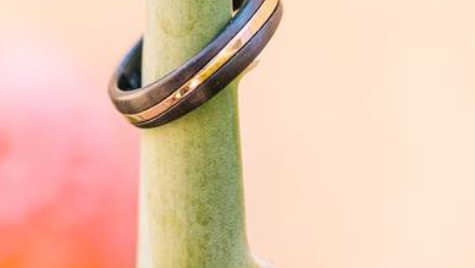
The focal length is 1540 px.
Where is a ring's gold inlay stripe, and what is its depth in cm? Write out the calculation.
Position in the image: (213, 63)
Edge pixels: (133, 124), (280, 1)
Span in the image = √((280 - 133)² + (124 - 1)²) = 192 px
Actual span ≈ 2.1 cm
Depth = focal length · actual span / span in the image = 1540 · 2.1 / 192 = 16.8 cm
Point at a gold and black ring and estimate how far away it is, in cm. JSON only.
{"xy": [202, 64], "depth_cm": 16.6}
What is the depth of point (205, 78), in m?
0.166
